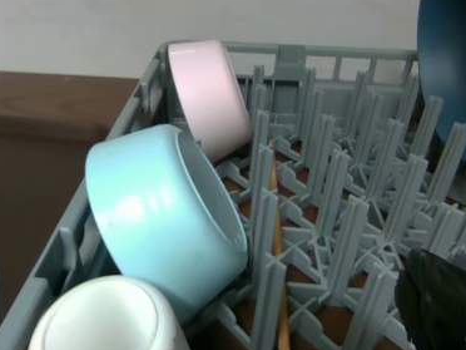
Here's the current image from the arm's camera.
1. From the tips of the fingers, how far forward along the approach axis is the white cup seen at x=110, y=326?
4.3 centimetres from the fingertips.
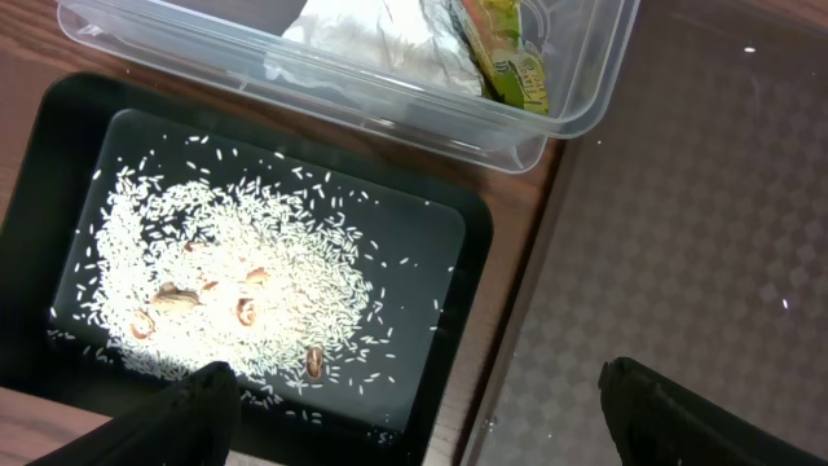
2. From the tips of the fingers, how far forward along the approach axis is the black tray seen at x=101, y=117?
20.6 centimetres from the fingertips.
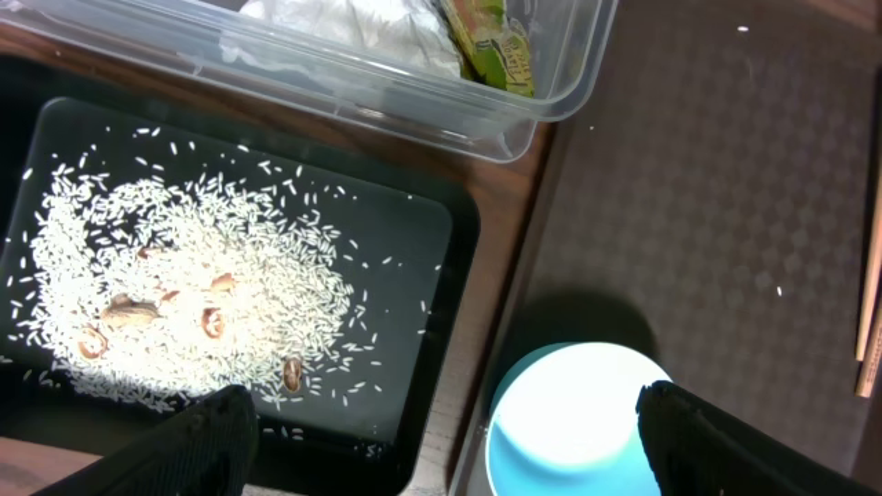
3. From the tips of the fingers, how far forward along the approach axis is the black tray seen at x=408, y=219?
19.0 centimetres from the fingertips.
